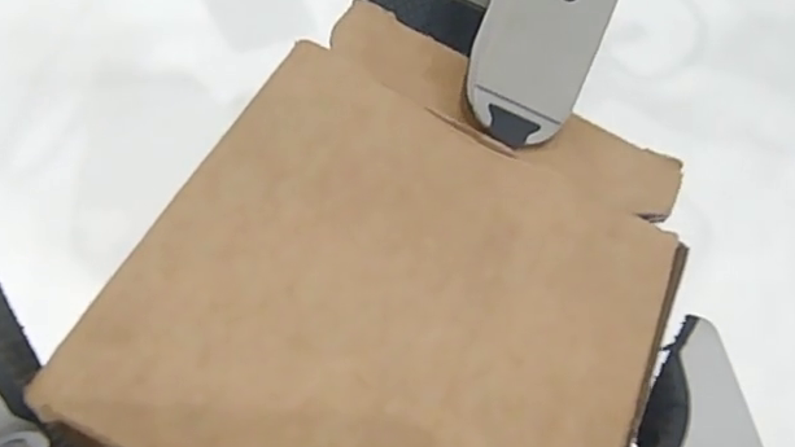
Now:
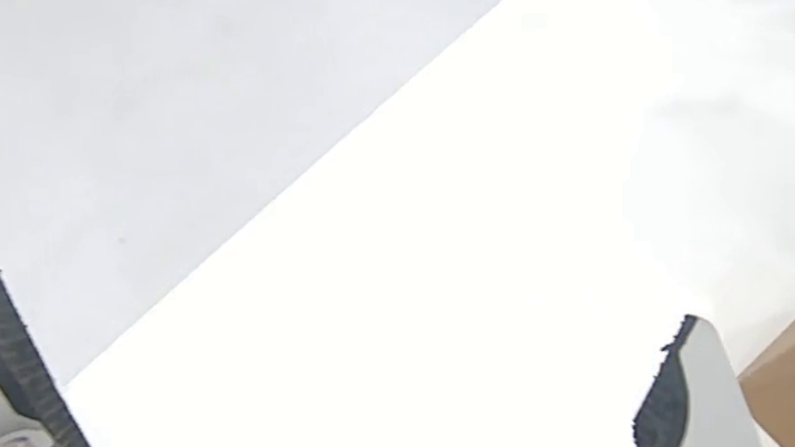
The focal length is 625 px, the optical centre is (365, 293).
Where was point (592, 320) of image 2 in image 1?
out of view
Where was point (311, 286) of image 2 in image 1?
out of view
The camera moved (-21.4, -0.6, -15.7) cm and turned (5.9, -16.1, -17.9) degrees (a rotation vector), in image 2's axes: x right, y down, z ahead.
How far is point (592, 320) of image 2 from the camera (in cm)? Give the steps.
In image 1: out of view, so can't triangulate
Depth by eye ≈ 33.3 cm
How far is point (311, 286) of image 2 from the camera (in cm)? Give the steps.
In image 1: out of view, so can't triangulate
Depth by eye ≈ 32.9 cm
